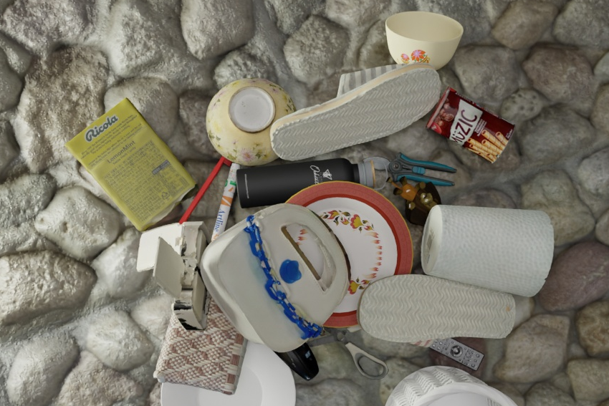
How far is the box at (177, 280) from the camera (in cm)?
91.7
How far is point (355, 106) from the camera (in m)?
0.973
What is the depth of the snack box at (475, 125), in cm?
102.5
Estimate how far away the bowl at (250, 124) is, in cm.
101.1
